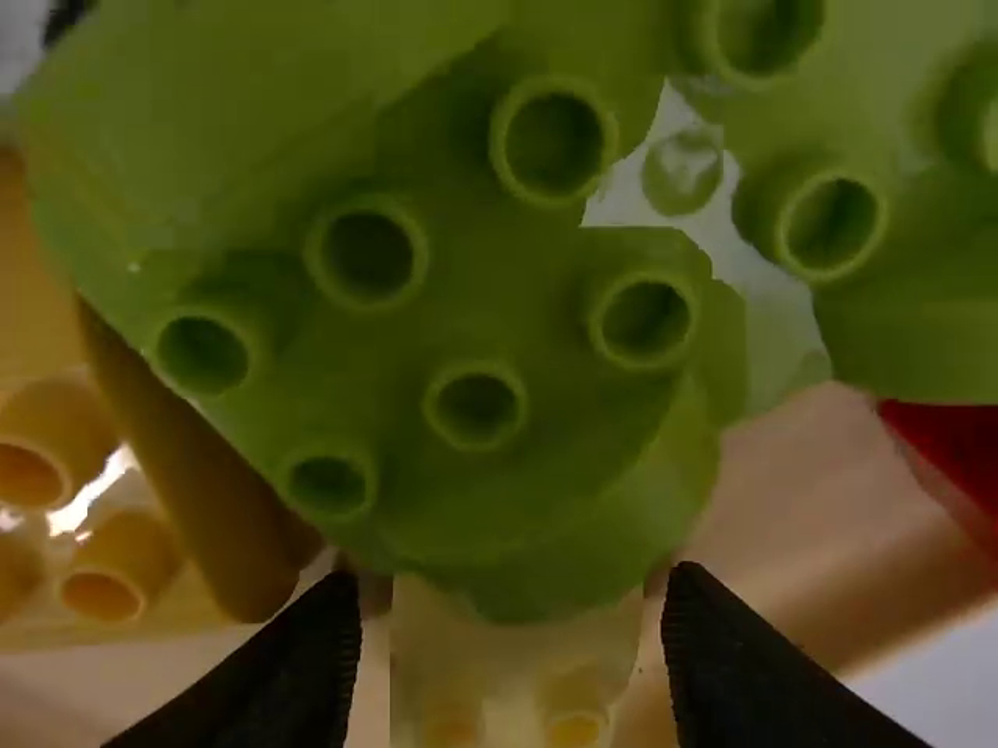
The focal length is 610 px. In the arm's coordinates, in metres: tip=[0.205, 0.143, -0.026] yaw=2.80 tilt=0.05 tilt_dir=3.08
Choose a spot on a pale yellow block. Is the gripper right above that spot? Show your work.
Pale yellow block: pixel (515, 653)
Where the gripper would land: (515, 600)
Offset right in the picture ≈ -0.001 m
Offset up in the picture ≈ 0.000 m
Picture right, in the arm's axes = (cos(yaw), sin(yaw)) = (cos(2.80), sin(2.80)) = (-0.942, 0.335)
Picture up, in the arm's axes = (-sin(yaw), cos(yaw)) = (-0.335, -0.942)
Move = offset right × picture right + offset up × picture up = -0.001 × (-0.942, 0.335) + 0.000 × (-0.335, -0.942) = (0.001, 0.000) m
Goal = tip + move = (0.205, 0.143) + (0.001, 0.000) = (0.206, 0.143) m
Length of the move = √(0.001² + 0.000²) = 0.001 m
Lined up (within 0.02 m)? 0.001 < 0.02, so yes
